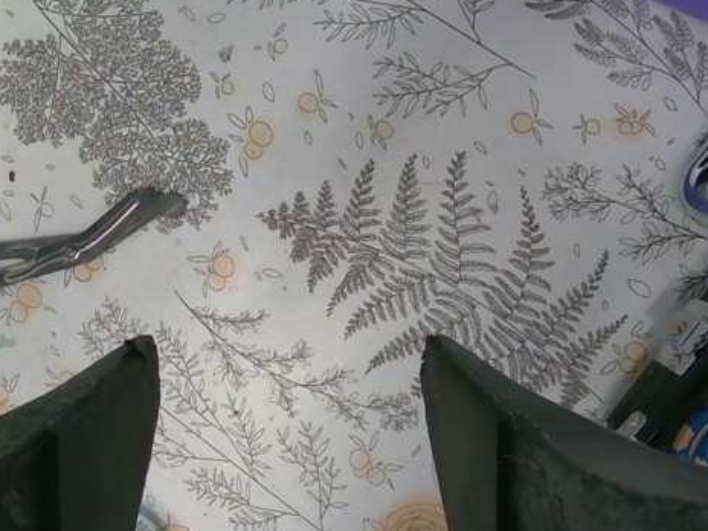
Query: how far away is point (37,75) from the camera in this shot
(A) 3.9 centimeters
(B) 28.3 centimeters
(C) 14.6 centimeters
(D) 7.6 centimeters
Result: (B)
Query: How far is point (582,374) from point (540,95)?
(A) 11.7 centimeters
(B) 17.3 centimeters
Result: (A)
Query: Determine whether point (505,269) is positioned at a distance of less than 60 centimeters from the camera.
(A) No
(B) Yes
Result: (B)
